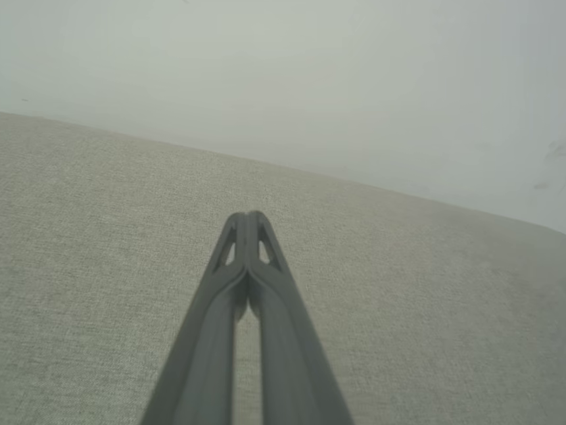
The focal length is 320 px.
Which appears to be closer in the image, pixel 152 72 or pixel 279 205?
pixel 279 205

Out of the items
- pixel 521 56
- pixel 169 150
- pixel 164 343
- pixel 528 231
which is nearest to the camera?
pixel 164 343

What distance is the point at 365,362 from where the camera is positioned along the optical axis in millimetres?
227

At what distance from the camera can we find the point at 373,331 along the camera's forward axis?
0.822 ft

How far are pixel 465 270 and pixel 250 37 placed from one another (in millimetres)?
470

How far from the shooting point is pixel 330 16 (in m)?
0.52

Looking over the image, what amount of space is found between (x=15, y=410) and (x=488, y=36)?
0.77m

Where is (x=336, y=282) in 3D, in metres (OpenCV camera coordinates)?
(0.046, 0.059, 0.280)

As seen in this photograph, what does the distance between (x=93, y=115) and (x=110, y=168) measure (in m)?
0.34

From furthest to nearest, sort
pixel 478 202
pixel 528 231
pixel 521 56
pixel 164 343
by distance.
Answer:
pixel 478 202 → pixel 521 56 → pixel 528 231 → pixel 164 343

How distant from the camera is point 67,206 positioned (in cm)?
25.9

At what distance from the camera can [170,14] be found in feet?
1.63

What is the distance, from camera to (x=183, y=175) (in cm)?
35.7

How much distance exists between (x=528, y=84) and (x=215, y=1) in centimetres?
60.8

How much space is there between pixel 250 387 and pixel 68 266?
0.15 meters

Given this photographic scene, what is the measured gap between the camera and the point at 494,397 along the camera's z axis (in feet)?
0.78

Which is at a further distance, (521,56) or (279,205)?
(521,56)

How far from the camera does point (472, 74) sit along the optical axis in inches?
23.83

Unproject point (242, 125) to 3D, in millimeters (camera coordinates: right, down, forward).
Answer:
(-79, -171, 615)

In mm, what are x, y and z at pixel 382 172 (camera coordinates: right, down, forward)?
(215, -88, 708)

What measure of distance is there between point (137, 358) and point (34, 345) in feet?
0.19

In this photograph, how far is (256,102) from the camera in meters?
0.59
